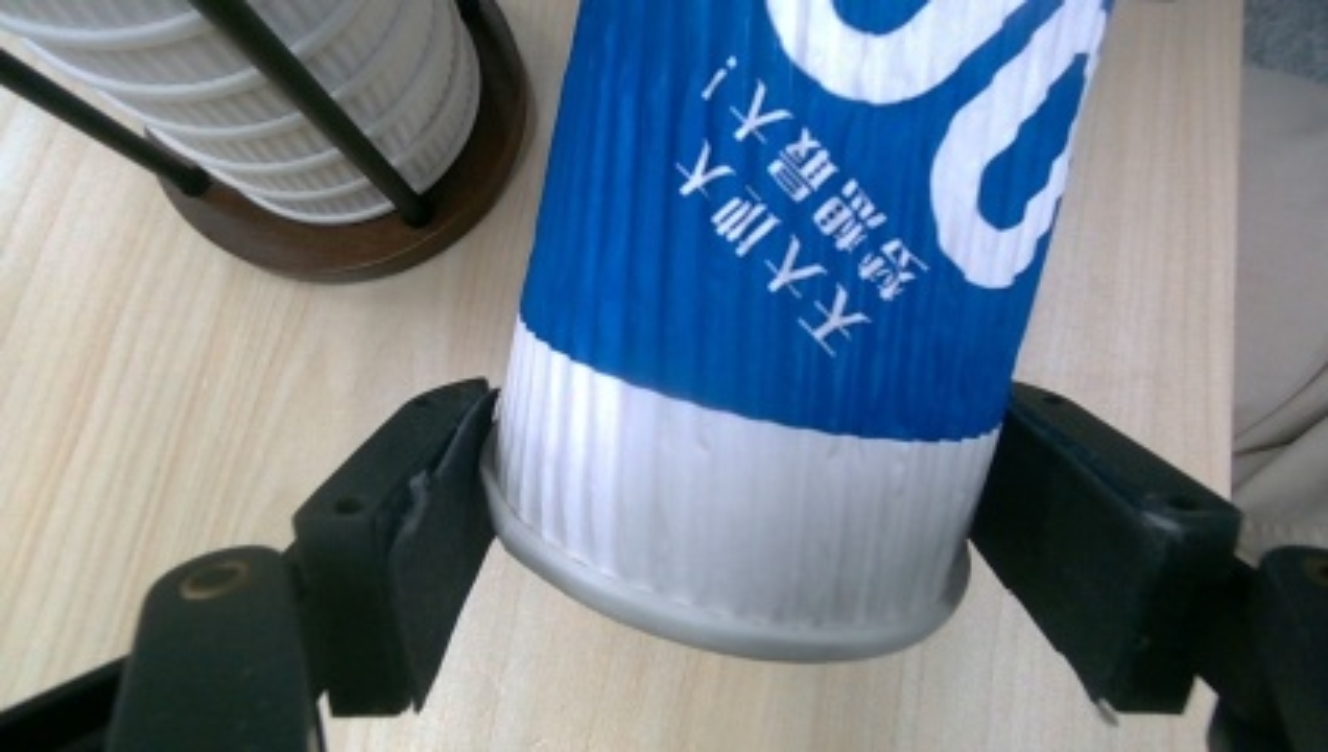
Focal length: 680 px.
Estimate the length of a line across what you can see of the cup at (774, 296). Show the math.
Real size ≈ 4.7 cm
Edge pixels: (536, 247), (1014, 347)
Size in the image = √((1014 − 536)² + (347 − 247)²) = 488 px
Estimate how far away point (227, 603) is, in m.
0.057
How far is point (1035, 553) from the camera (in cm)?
7.4
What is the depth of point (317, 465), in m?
0.186
